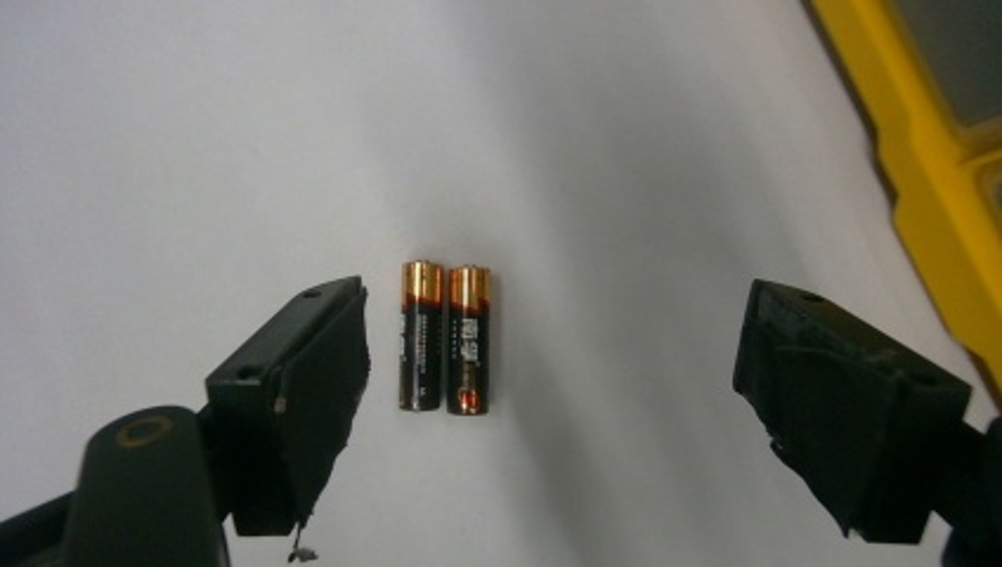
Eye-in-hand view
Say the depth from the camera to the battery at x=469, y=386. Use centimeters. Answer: 16.9 centimeters.
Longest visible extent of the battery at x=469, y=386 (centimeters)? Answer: 4.9 centimeters.
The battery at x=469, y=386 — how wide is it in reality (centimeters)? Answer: 1.3 centimeters.
